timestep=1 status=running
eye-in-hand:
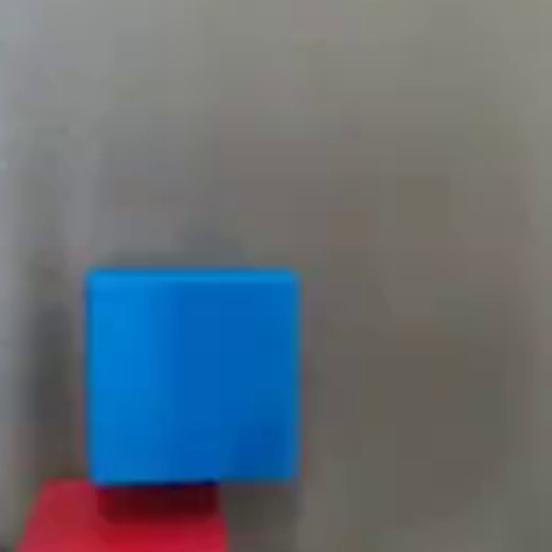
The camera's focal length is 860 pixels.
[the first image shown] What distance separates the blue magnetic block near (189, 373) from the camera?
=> around 0.139 meters
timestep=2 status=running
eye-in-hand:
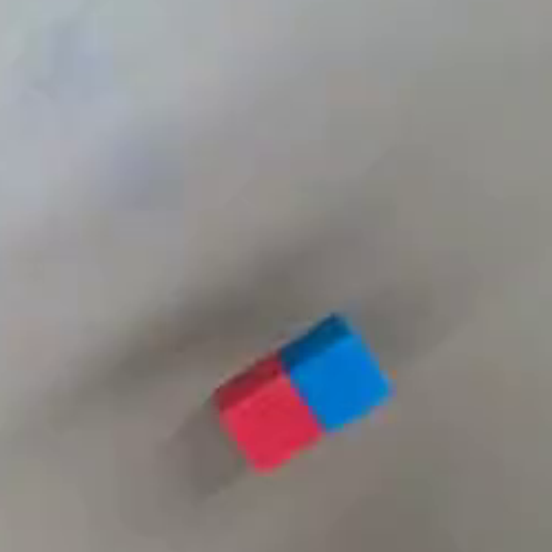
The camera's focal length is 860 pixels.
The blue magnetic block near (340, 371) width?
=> around 0.036 meters
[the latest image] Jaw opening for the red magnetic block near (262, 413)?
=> around 0.034 meters
